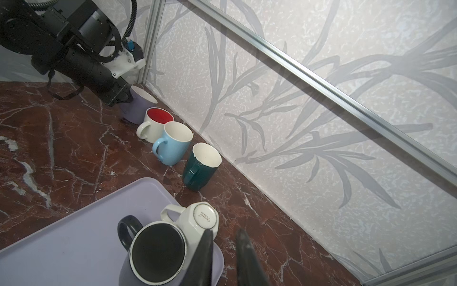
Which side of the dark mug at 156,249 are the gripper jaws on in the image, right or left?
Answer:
right
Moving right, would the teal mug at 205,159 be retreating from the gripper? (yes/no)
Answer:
no
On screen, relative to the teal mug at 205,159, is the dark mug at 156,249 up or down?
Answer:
down
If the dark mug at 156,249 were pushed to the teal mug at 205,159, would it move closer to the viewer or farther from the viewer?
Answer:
farther
